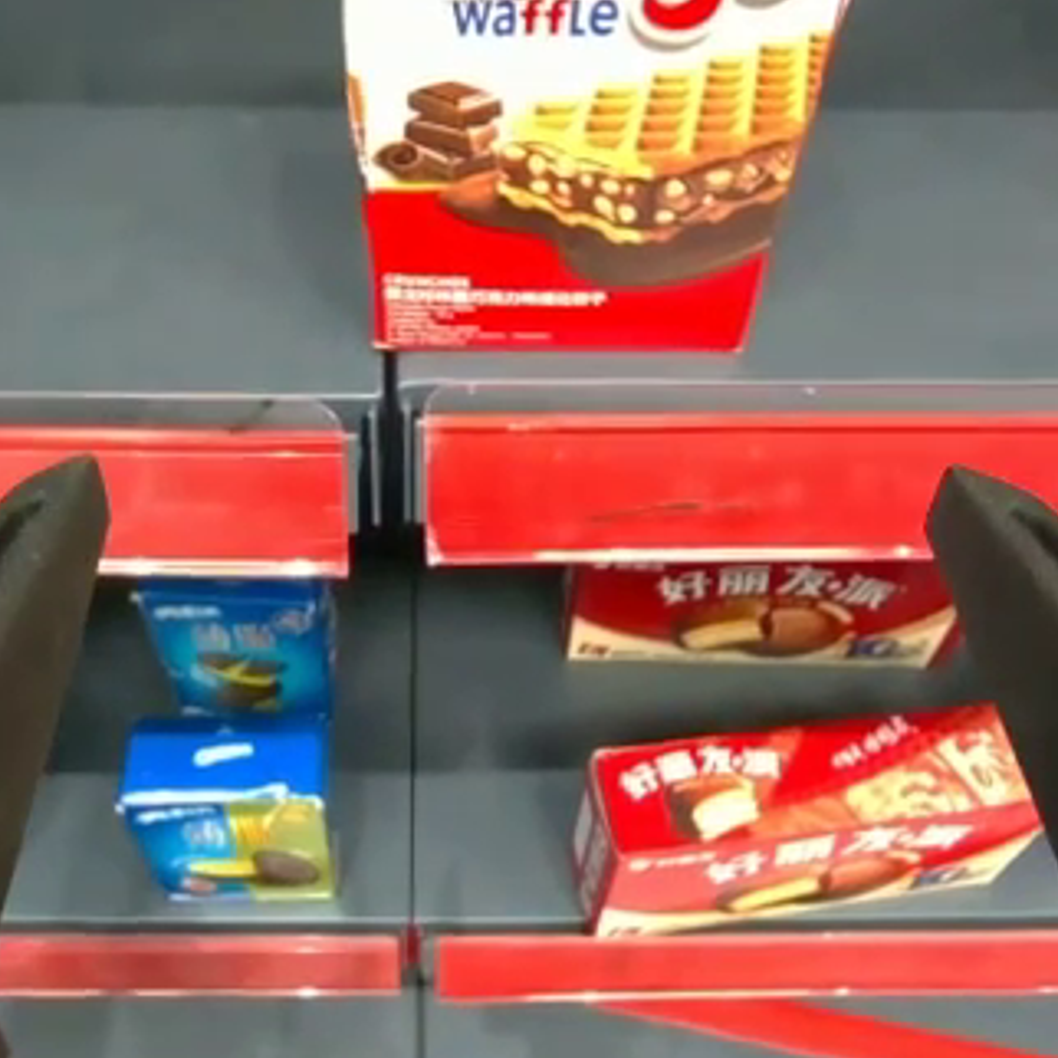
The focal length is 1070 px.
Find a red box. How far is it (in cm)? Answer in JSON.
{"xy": [800, 819], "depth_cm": 50.5}
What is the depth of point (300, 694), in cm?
61.1
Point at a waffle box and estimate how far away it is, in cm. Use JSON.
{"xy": [589, 70], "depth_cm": 21.6}
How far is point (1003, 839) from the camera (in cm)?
54.1
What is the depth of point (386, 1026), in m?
0.798
